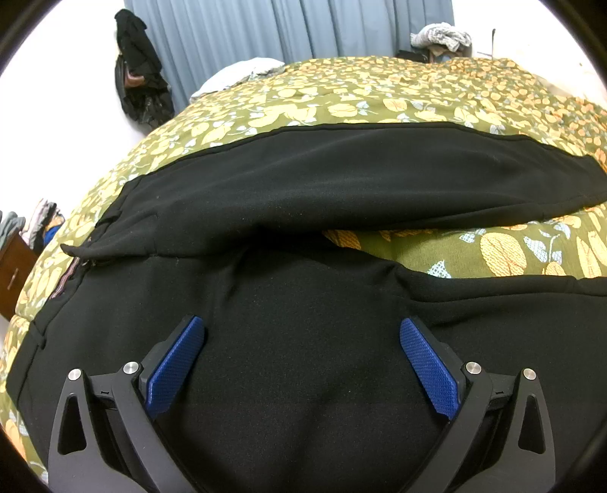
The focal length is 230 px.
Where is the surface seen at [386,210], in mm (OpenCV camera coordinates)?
(49, -23, 125)

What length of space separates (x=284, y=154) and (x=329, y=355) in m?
0.185

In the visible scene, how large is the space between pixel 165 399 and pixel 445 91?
811 millimetres

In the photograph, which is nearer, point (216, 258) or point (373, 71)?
point (216, 258)

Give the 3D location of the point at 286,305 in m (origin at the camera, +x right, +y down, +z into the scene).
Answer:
(-0.007, 0.025, 0.108)

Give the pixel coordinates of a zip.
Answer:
(72,265)

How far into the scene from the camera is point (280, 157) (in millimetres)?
208

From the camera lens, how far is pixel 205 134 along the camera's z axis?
12.27 inches

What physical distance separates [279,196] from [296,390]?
98 mm

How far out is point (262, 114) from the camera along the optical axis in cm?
31.5

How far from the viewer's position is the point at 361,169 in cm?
16.4

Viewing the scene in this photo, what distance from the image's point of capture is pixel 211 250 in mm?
121

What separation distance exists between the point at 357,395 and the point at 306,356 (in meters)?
0.027

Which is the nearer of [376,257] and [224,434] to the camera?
[224,434]

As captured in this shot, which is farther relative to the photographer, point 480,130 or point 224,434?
point 480,130

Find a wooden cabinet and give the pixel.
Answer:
[13,273]

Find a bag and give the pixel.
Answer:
[134,80]

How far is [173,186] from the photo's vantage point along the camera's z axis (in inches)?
8.38

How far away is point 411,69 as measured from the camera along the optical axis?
0.768 m

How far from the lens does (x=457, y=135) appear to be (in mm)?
211
